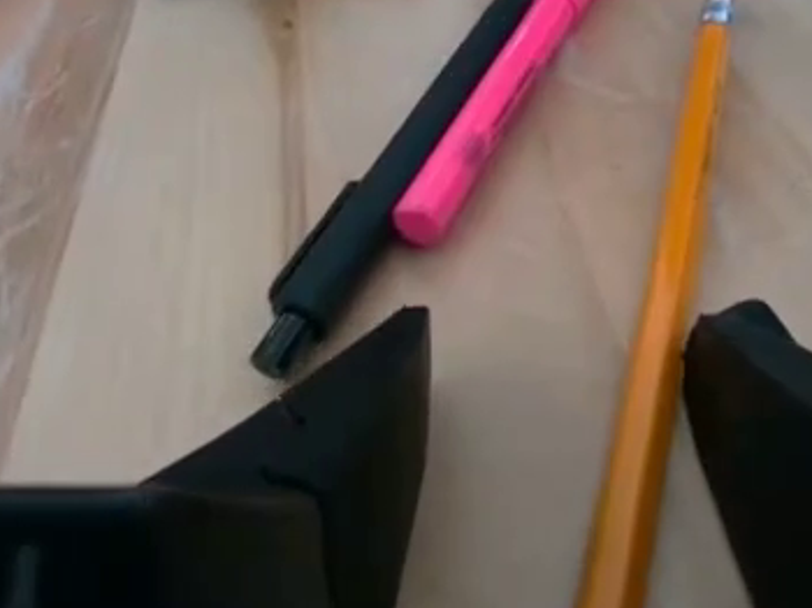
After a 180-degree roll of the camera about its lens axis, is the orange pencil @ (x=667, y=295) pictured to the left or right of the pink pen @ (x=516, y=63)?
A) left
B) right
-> A
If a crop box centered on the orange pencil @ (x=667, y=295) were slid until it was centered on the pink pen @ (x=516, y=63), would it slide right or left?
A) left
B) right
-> A
